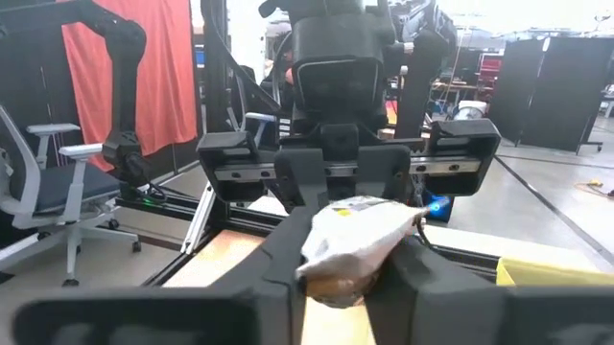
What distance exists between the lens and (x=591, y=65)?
12.585 feet

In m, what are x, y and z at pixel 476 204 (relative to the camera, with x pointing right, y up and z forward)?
(1.580, -0.314, 2.868)

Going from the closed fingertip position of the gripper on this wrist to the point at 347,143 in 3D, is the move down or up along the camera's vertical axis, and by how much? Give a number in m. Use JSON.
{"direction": "up", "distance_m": 0.035}

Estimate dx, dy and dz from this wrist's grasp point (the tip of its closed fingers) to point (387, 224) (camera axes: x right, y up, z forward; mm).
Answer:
(10, 5, -30)

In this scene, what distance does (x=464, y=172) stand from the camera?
0.205 m

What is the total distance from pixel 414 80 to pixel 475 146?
1.090 feet

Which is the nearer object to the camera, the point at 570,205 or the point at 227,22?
the point at 227,22

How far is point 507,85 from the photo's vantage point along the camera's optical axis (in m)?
4.334

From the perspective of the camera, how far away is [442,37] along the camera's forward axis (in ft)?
1.456

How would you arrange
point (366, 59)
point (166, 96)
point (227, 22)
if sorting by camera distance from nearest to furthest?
point (366, 59), point (227, 22), point (166, 96)

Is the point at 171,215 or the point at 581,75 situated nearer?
the point at 171,215

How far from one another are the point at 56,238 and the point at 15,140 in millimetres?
767

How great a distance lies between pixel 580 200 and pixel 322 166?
394.3 centimetres

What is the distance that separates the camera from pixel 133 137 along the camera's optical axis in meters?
0.713

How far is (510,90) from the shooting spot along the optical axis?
14.202 feet

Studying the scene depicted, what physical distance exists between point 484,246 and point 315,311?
415mm

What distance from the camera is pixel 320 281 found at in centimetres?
7.3

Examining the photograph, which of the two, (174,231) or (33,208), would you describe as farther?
(174,231)

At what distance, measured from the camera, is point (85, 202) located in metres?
1.687

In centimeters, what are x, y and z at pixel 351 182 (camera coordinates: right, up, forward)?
(2.8, -0.7, 18.9)

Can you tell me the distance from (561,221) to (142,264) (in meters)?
3.256

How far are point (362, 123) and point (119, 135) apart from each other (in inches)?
26.62

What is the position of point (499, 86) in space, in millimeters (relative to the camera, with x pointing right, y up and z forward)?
(2747, 1195, 4381)

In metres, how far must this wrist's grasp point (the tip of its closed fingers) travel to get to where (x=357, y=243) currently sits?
0.036

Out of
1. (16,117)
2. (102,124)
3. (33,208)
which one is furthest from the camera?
(102,124)

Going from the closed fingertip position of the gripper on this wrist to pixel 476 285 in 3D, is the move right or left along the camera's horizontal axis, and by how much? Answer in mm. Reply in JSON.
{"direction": "right", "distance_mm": 21}

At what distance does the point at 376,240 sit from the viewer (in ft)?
0.242
